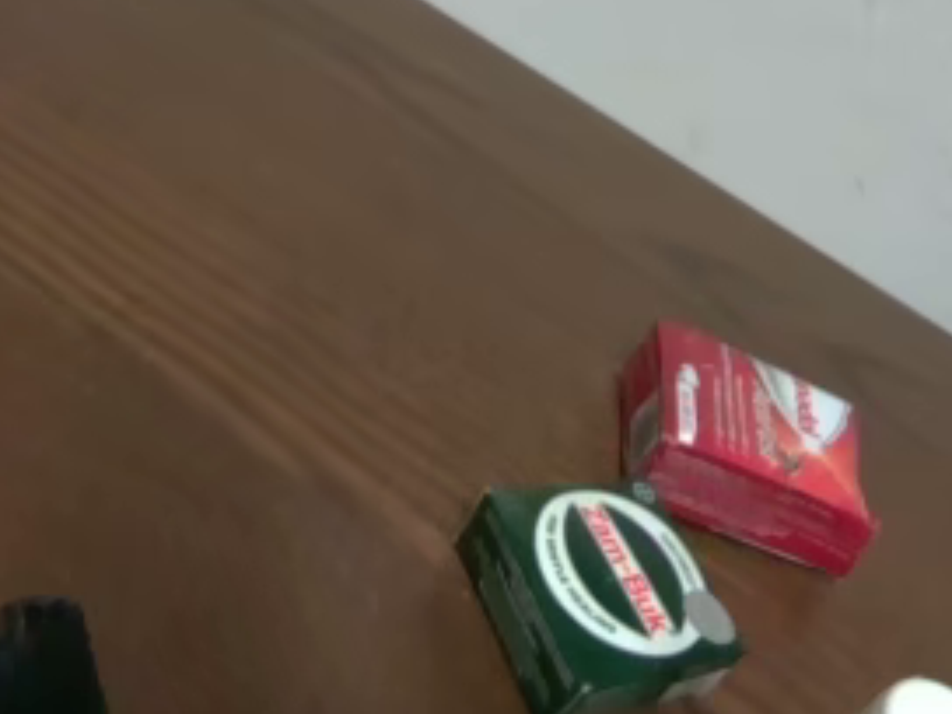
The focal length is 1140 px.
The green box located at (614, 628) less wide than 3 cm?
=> nope
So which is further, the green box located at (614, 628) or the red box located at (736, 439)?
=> the red box
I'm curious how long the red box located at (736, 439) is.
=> 9.5 cm
